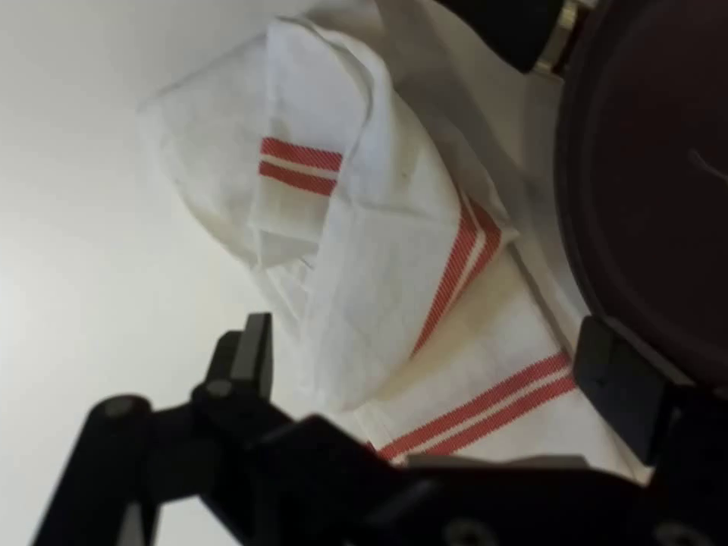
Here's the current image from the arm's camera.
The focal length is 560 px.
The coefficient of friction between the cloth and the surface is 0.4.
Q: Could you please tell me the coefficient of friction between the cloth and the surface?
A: The coefficient of friction between the cloth and the surface is 0.4.
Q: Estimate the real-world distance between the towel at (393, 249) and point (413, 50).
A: Around 0.118 metres.
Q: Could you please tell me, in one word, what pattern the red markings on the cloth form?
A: Stripes
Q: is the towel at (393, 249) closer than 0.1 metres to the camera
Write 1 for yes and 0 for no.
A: 0
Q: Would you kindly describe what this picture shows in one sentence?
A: A white cloth with red stripes lies crumpled on a pale surface beside a dark round object with a black handle near it, with black gripper fingers in the foreground.
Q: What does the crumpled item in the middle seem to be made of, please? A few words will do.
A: Woven fabric
